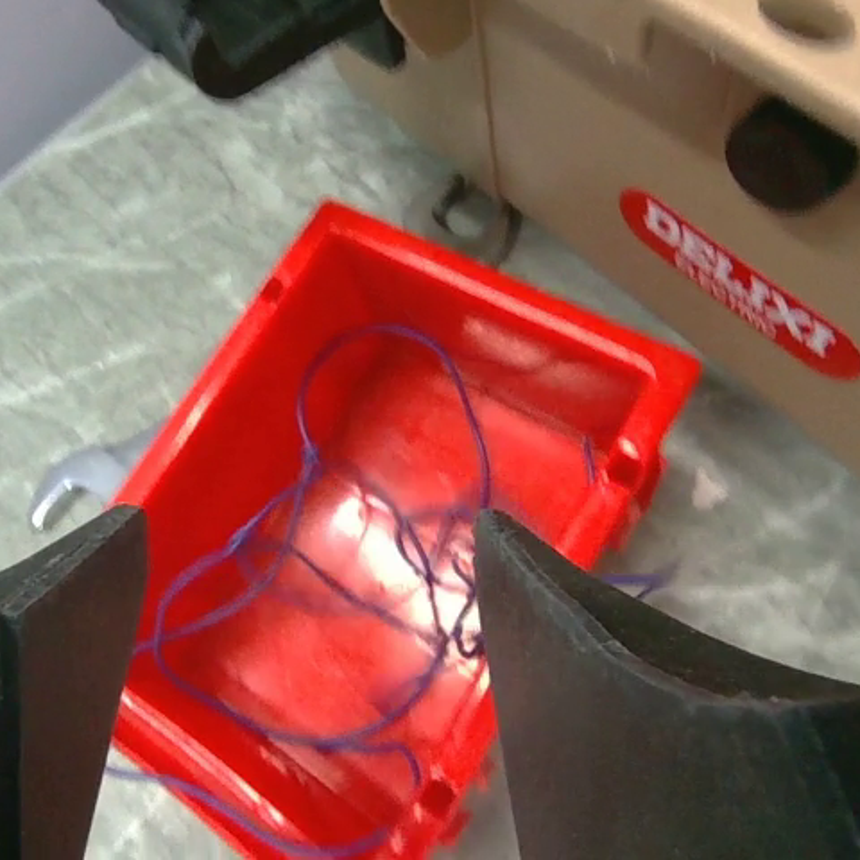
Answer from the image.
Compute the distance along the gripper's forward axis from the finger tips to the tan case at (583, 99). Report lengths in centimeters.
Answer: 11.5 cm
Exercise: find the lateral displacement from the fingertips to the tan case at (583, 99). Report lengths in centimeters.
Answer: right: 7.0 cm
